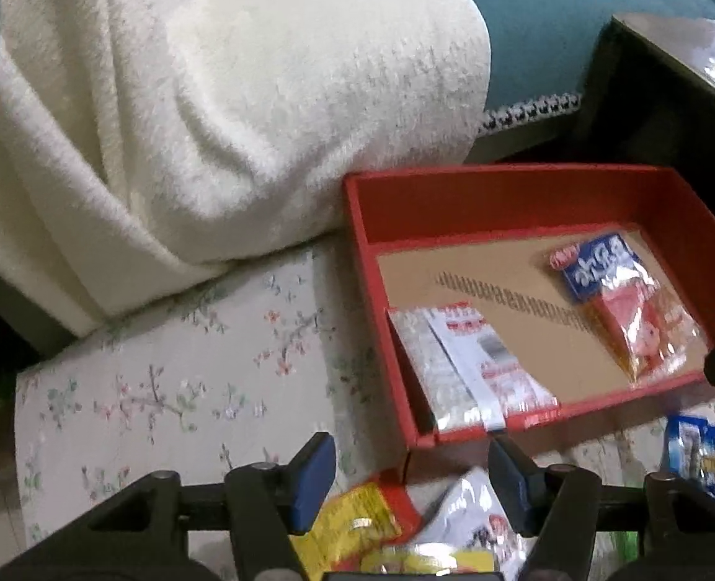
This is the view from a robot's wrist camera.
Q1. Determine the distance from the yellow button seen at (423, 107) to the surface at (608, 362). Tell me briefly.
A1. No yellow button in view, so I can't say.

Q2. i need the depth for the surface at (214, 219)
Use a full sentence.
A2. The distance between the lens and the surface at (214, 219) is 25.1 cm.

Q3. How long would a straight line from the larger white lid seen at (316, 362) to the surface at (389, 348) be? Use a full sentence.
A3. No larger white lid in view, so I can't say.

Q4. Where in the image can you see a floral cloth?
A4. (180, 390)

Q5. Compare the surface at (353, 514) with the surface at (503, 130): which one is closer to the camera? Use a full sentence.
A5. In the comparison between the surface at (353, 514) and the surface at (503, 130), the closer to the camera is the surface at (353, 514).

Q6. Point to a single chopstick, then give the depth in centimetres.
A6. I can't find the single chopstick in this picture.

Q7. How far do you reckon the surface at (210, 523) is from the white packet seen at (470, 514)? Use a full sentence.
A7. Between the surface at (210, 523) and the white packet seen at (470, 514), the distance is 16.9 cm.

